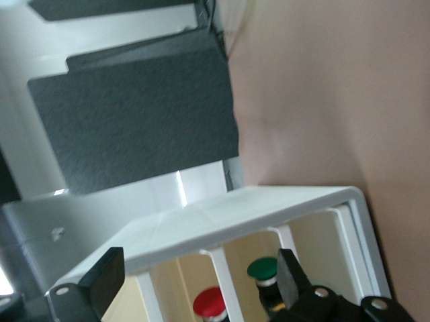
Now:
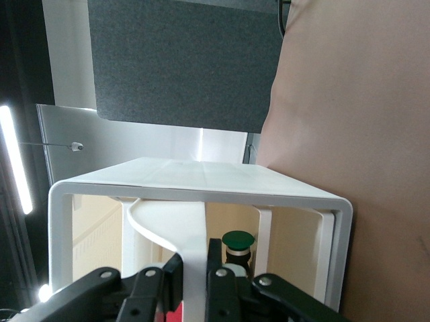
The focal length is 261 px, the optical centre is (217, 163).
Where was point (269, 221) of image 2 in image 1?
[290, 237]
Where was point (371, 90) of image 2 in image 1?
[333, 79]
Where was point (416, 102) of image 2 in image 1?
[381, 75]
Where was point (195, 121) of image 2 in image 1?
[169, 166]
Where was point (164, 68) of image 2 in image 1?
[123, 128]
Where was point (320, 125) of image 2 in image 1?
[296, 128]
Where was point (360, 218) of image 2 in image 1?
[373, 200]
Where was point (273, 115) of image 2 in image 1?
[245, 134]
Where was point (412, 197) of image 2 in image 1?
[417, 162]
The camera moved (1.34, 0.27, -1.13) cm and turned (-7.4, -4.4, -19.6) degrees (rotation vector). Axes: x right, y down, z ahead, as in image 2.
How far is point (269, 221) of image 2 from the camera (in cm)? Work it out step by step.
In image 1: (290, 237)
Lens distortion: small
With the camera's turn undone = (290, 237) rotated by (7.4, 4.4, 19.6) degrees = (286, 226)
Disparity in x = 286 - 269 = 17 px
Pixels from centre = 286 - 217 = 69 px
Depth = (focal length × move right - pixels from centre × move ahead) / disparity = (261 × 1.34 - 69 × (-1.13)) / 17 = (349.74 - (-77.97)) / 17 = 427.71 / 17 = 25.2 cm
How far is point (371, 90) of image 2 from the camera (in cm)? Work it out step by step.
In image 1: (333, 79)
Lens distortion: small
With the camera's turn undone = (333, 79) rotated by (7.4, 4.4, 19.6) degrees = (393, 88)
Disparity in x = 393 - 371 = 22 px
Pixels from centre = 393 - 217 = 176 px
Depth = (focal length × move right - pixels from centre × move ahead) / disparity = (261 × 1.34 - 176 × (-1.13)) / 22 = (349.74 - (-198.88)) / 22 = 548.62 / 22 = 24.9 cm
